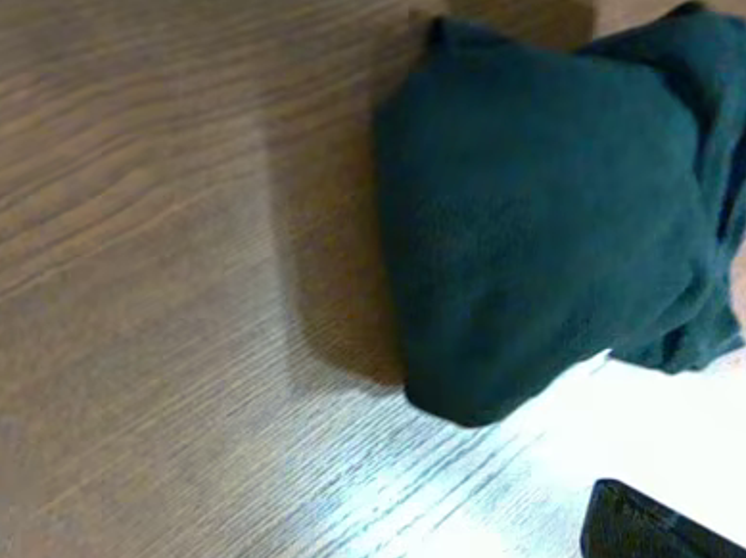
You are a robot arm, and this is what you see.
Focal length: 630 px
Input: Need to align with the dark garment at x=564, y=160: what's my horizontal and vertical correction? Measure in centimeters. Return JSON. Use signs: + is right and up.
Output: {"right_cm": 9.8, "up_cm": 1.9}
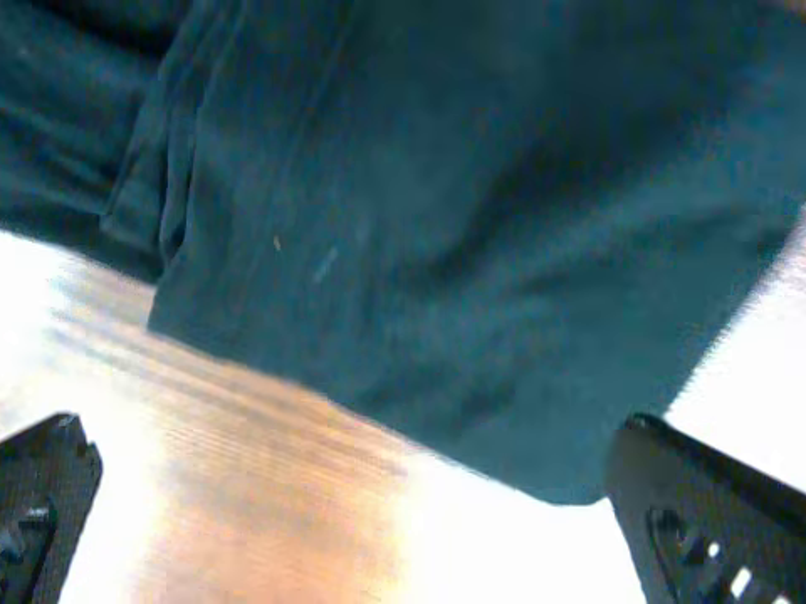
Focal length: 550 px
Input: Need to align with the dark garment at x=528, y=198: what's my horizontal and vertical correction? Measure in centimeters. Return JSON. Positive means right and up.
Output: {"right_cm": 4.1, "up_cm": 4.0}
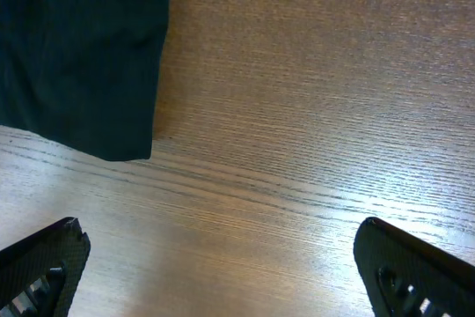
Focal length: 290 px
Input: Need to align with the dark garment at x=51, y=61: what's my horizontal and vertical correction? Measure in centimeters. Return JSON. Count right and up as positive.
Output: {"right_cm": -11.5, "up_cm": 5.1}
